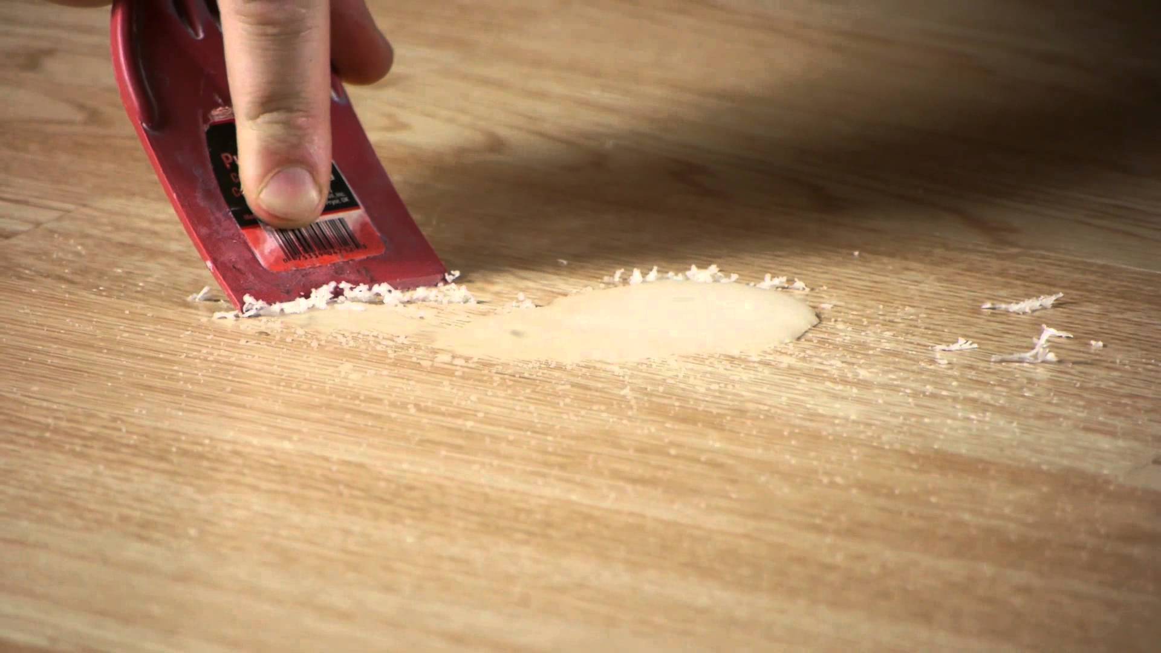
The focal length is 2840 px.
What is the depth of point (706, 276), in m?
0.65
